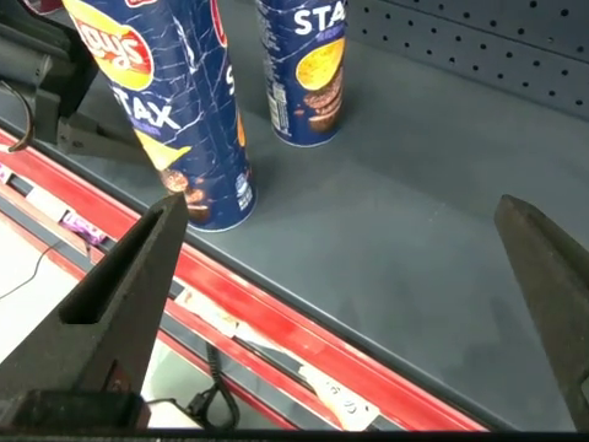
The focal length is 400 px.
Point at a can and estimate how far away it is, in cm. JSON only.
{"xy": [156, 42], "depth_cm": 17.2}
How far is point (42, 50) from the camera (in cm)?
29.9
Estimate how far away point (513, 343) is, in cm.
26.9
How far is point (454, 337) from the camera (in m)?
0.270
